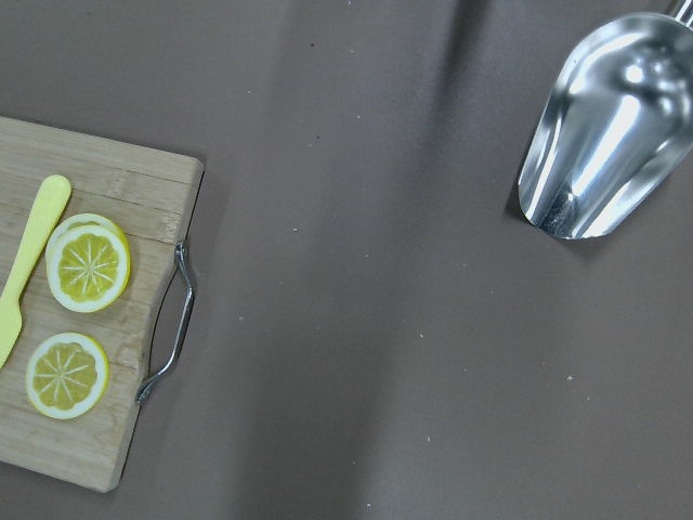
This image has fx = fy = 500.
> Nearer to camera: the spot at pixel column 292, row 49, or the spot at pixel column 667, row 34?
spot at pixel column 667, row 34
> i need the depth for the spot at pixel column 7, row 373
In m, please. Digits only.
0.348
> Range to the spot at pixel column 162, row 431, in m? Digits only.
0.353
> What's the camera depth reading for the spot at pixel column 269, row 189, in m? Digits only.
0.369
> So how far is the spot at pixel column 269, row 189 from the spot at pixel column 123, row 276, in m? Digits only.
0.117
